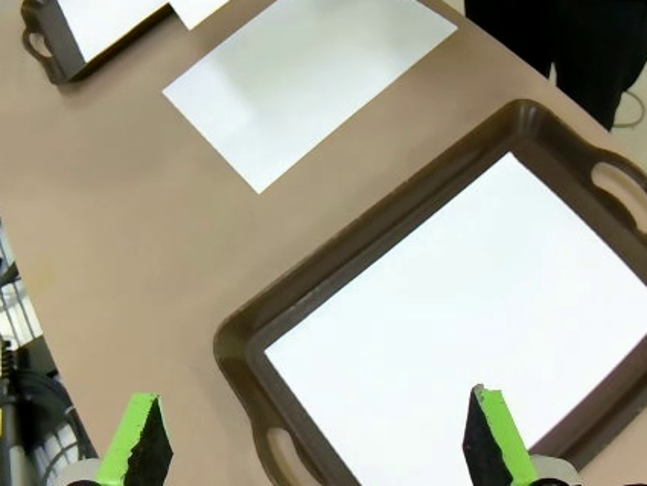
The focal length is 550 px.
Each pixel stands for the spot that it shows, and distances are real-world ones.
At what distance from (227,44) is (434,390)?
1.557ft

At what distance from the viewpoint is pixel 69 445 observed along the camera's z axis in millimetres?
649

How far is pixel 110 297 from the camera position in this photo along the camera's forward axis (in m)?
0.55

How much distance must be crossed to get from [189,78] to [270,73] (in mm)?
107

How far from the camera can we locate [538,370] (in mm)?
430

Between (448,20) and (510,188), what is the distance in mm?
229

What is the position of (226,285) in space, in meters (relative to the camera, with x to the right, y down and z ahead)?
(-0.095, 0.042, 0.528)

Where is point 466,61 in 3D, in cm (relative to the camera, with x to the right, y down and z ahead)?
(15.7, -19.7, 56.5)

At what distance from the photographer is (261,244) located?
0.54 m

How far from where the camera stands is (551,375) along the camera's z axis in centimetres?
42.6

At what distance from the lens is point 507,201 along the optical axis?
0.49 metres

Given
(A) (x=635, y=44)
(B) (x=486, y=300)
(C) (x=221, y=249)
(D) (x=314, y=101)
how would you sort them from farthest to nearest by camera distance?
(A) (x=635, y=44)
(D) (x=314, y=101)
(C) (x=221, y=249)
(B) (x=486, y=300)

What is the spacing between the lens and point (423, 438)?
431 mm

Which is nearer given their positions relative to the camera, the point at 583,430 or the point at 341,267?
the point at 583,430

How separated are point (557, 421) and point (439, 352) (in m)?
0.12

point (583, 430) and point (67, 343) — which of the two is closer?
point (583, 430)

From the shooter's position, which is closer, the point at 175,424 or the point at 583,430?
the point at 583,430

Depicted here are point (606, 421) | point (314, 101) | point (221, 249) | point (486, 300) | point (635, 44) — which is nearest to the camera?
point (606, 421)

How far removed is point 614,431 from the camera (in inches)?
14.97

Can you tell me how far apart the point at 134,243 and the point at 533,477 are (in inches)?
21.06

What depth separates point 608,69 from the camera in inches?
30.08

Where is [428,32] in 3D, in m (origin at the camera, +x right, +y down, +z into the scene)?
(0.121, -0.239, 0.590)

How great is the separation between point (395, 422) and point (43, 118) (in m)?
0.60
